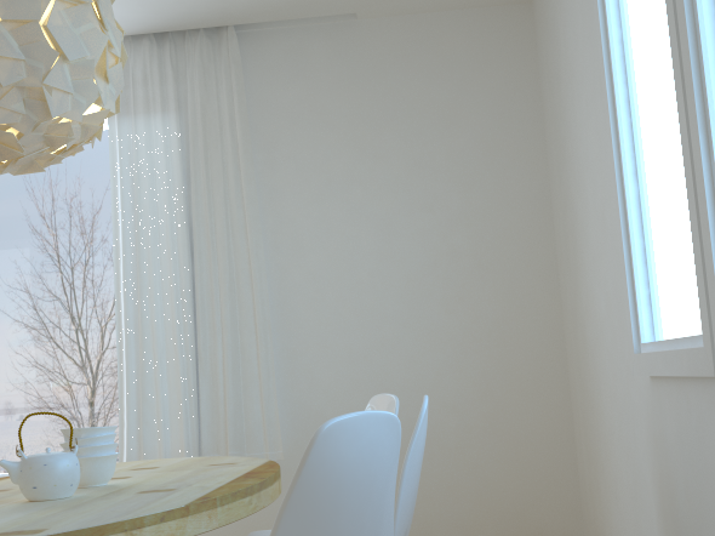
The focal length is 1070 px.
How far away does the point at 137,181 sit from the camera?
5166 mm

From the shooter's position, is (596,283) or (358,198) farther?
(358,198)

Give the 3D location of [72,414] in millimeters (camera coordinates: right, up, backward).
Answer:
(-1396, -714, -5259)

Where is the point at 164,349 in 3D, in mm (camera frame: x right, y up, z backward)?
(-911, -385, -5064)

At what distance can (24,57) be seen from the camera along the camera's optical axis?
2.69m

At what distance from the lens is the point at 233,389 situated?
197 inches

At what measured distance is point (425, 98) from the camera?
5.20 meters

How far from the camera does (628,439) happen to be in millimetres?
3586

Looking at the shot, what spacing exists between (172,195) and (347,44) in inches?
44.3

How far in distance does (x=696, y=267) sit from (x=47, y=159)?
172 cm

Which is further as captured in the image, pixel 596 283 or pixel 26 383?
pixel 26 383

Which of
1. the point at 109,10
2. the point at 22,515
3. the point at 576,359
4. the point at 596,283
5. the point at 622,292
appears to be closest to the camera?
the point at 22,515

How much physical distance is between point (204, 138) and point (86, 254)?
83 cm

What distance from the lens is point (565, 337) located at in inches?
198

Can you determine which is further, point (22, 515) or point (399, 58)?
point (399, 58)

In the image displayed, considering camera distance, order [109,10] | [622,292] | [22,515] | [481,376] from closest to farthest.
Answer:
[22,515]
[109,10]
[622,292]
[481,376]

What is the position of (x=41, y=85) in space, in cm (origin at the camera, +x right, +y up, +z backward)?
(-79, 46, -270)

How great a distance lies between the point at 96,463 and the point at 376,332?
2395 millimetres

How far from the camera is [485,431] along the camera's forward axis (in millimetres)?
5020

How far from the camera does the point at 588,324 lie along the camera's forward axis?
4267mm

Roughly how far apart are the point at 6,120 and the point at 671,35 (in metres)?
1.63

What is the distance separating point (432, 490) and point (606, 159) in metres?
2.08

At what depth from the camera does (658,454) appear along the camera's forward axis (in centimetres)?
311
